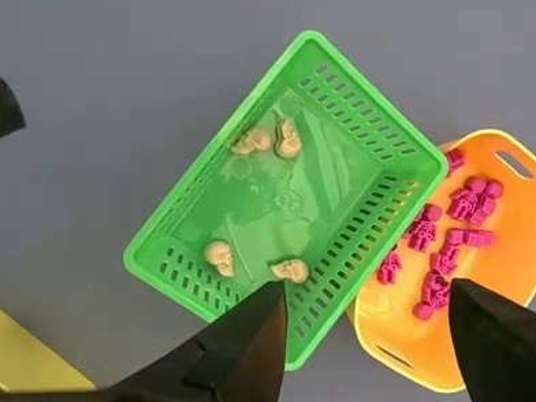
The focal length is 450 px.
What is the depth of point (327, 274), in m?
0.279
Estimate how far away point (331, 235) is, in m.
0.300
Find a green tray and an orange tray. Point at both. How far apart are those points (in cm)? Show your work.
Green tray: at (322, 207), depth ~ 29.6 cm
Orange tray: at (406, 342), depth ~ 32.1 cm
Offset across the image ~ 11.3 cm
Depth offset = 32.1 - 29.6 = 2.5 cm
Distance = sqrt(offset across the image**2 + depth offset**2) = sqrt(11.3**2 + 2.5**2) = 11.6 cm
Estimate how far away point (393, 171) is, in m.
0.293
